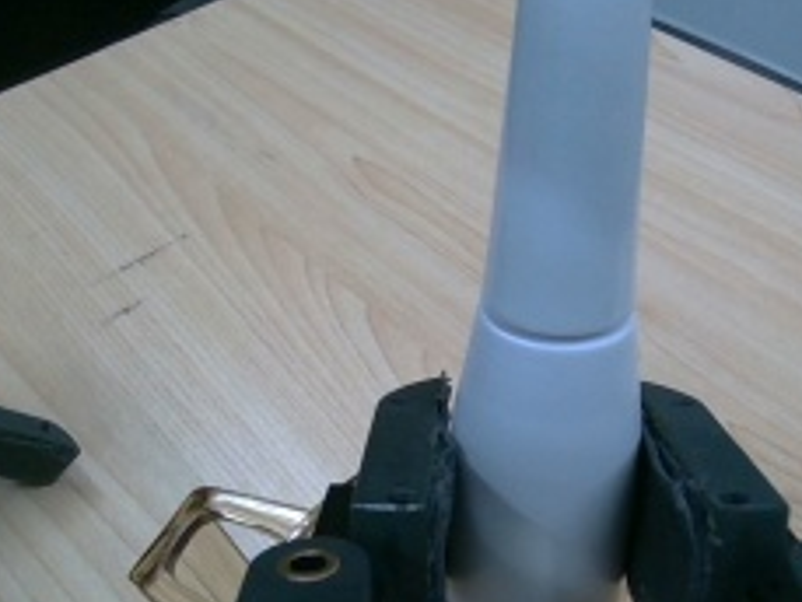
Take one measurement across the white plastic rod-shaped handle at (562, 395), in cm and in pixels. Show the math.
True size ≈ 2.1 cm
Endpoints: (457, 392), (639, 398)
Apparent size = √((639 - 457)² + (398 - 392)²) = 182 px
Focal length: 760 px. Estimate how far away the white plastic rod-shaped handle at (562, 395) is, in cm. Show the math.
Depth = focal length × true size / apparent size = 760 × 2.1 / 182 = 8.8 cm
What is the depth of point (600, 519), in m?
0.090
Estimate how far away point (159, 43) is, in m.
0.384
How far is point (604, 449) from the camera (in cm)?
8.6
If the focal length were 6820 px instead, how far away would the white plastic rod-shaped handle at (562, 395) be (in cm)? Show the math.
Depth = focal length × true size / apparent size = 6820 × 2.1 / 182 = 78.7 cm
